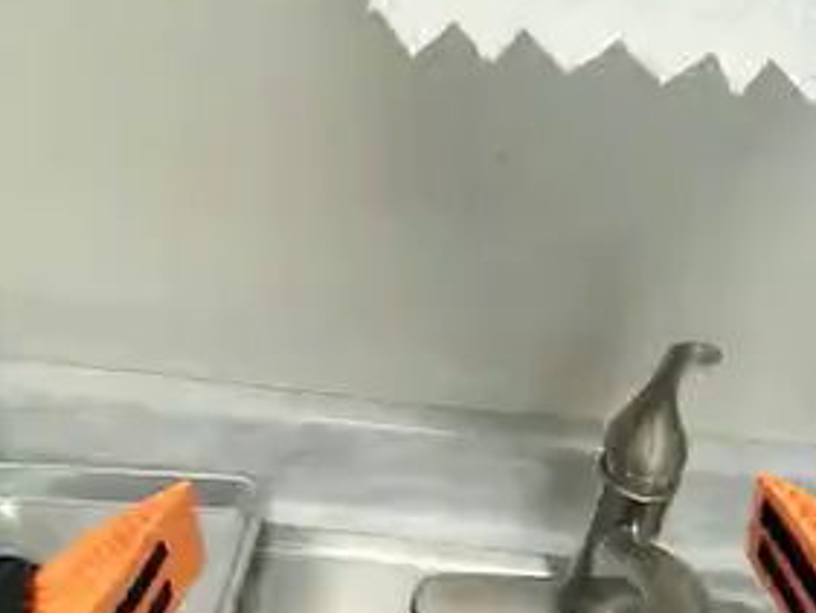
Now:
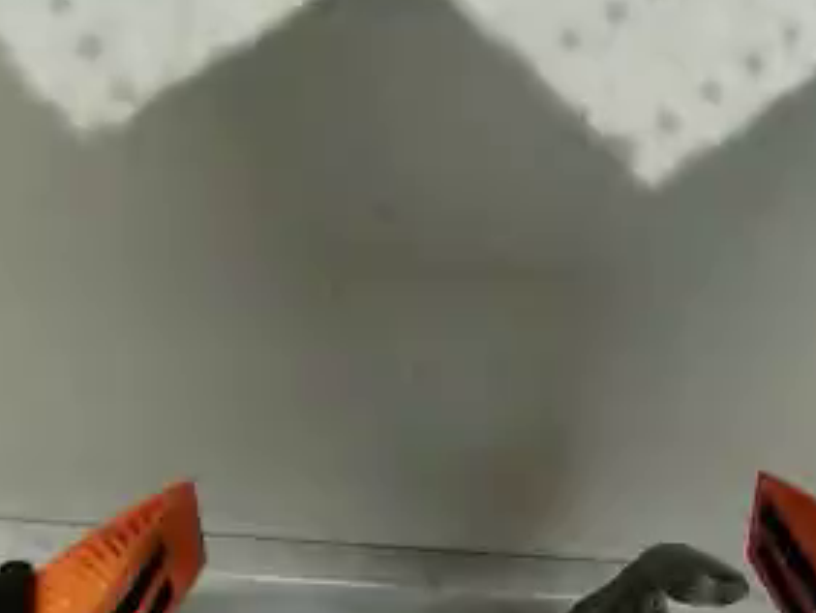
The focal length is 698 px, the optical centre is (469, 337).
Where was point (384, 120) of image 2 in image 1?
[507, 98]
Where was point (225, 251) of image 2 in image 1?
[395, 182]
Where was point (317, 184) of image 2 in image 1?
[460, 138]
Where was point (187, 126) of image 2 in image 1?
[384, 99]
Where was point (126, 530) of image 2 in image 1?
on the gripper
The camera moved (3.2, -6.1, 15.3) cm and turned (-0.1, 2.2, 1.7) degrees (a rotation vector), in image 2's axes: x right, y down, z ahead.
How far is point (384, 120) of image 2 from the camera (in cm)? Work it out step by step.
In image 1: (507, 98)
Lens distortion: small
Corrected for the turn = (507, 98) rotated by (0.1, -2.2, -1.7) degrees = (473, 96)
Parallax in x = 473 - 384 = 89 px
Pixels from centre = 473 - 469 = 4 px
Depth = (focal length * move right - pixels from centre * move ahead) / parallax = (698 * 3.2 - 4 * 15.3) / 89 = (2233.6 - 61.2) / 89 = 2172.4 / 89 = 24.4 cm
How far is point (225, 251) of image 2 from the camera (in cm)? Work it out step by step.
In image 1: (395, 182)
Lens distortion: small
Corrected for the turn = (395, 182) rotated by (0.1, -2.2, -1.7) degrees = (363, 183)
Parallax in x = 363 - 225 = 138 px
Pixels from centre = 363 - 469 = -106 px
Depth = (focal length * move right - pixels from centre * move ahead) / parallax = (698 * 3.2 - (-106) * 15.3) / 138 = (2233.6 - (-1621.8)) / 138 = 3855.4 / 138 = 27.9 cm
